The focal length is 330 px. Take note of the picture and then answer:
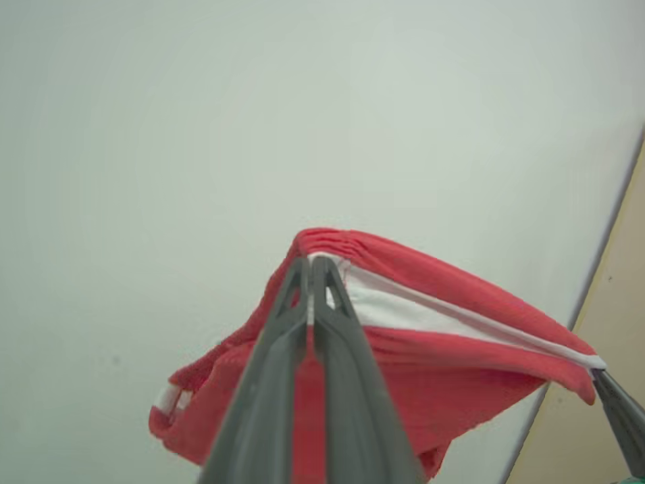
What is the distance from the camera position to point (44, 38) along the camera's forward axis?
0.988 feet

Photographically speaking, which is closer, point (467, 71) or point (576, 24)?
point (467, 71)

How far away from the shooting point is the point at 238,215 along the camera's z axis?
1.437 ft

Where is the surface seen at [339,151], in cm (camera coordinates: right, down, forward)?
(2.3, -13.1, 47.3)

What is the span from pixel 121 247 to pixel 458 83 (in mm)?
566

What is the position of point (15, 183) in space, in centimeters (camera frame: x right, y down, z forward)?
(-33.3, -6.3, 32.5)

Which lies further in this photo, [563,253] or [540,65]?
[563,253]

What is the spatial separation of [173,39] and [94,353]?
1.304ft

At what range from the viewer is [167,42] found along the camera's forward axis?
13.58 inches

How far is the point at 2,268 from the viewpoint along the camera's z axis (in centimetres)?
33.8

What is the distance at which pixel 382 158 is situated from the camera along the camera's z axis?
509 mm

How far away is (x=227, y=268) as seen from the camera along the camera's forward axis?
453 millimetres

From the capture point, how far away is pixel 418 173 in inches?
21.62

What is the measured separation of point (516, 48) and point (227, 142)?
1.794 ft

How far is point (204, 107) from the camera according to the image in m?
0.382

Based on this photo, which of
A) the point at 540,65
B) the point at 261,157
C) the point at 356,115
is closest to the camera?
the point at 261,157

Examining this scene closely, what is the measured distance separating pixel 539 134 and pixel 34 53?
2.646 feet

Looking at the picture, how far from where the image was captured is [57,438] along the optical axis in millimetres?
403

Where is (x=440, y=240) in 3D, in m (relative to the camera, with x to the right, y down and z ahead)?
(0.212, -0.003, 0.609)

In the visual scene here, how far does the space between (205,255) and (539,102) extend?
0.677 metres

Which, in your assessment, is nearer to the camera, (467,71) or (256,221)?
(256,221)

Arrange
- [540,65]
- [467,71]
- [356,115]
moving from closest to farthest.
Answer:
[356,115] → [467,71] → [540,65]

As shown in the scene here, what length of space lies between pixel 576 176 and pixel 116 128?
0.883m
